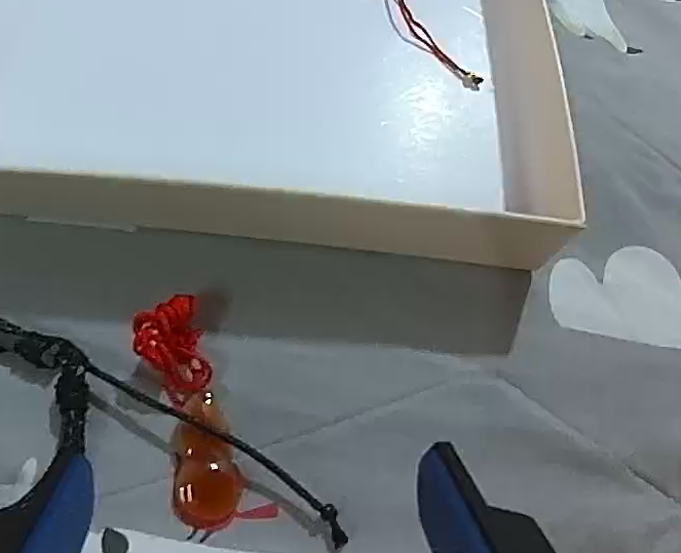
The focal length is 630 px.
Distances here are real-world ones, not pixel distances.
Q: Point [512, 139] to point [139, 120], how far?
A: about 13 cm
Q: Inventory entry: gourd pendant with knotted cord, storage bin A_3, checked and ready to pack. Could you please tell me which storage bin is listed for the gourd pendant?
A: The listed storage bin is A_3.
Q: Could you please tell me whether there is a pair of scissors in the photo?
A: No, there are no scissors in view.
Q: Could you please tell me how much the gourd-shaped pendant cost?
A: Sorry, the photo can't tell.
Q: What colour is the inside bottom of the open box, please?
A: The inside bottom of the box is white.
Q: Tell which is farther away: point [674, 167] or the orange gourd pendant at [203, 464].
A: point [674, 167]
Q: Find the real distance, not the image one, between the orange gourd pendant at [203, 464] and point [124, 264].
A: about 6 cm
Q: I'm wondering how far point [674, 167] is from point [399, 300].
A: about 13 cm
